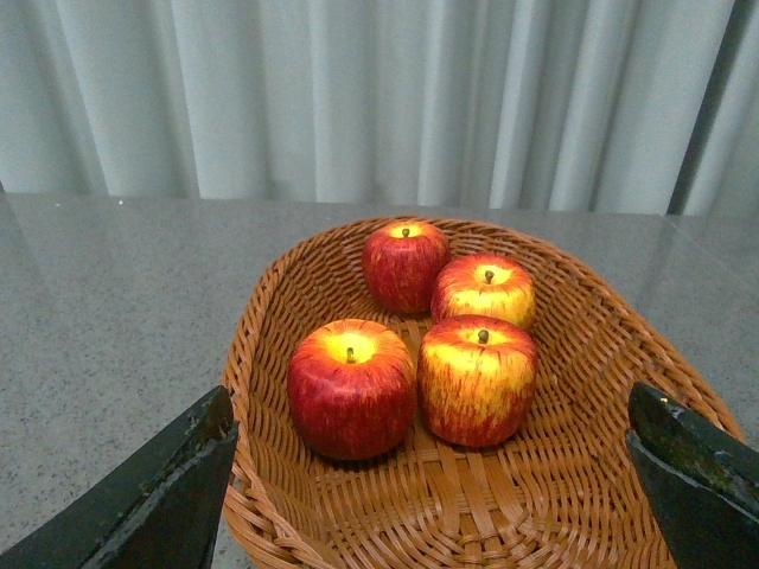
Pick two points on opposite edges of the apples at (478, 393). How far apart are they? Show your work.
Actual size ≈ 7.4 cm
Opposite edges: (478, 314), (478, 447)
Size in the image = 447 − 314 = 133 px
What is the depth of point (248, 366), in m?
0.246
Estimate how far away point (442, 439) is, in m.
0.261
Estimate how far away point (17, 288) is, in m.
0.444
